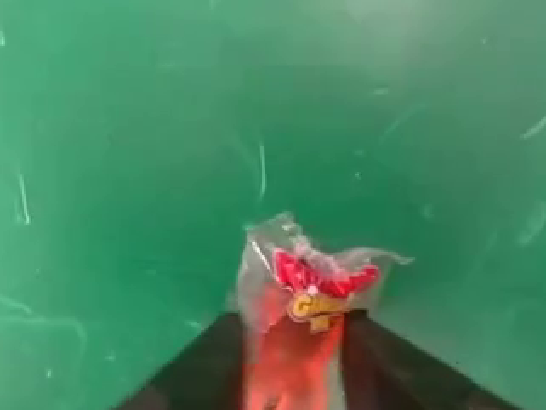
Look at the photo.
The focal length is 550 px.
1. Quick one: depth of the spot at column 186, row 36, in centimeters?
11.1 cm.
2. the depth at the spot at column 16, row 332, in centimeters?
12.2 cm.
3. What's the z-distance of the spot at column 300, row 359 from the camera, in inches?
4.3 in.
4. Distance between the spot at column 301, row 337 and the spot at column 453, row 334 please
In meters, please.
0.037 m.
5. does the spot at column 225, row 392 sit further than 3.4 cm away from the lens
Yep.
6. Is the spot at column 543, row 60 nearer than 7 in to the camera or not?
Yep.
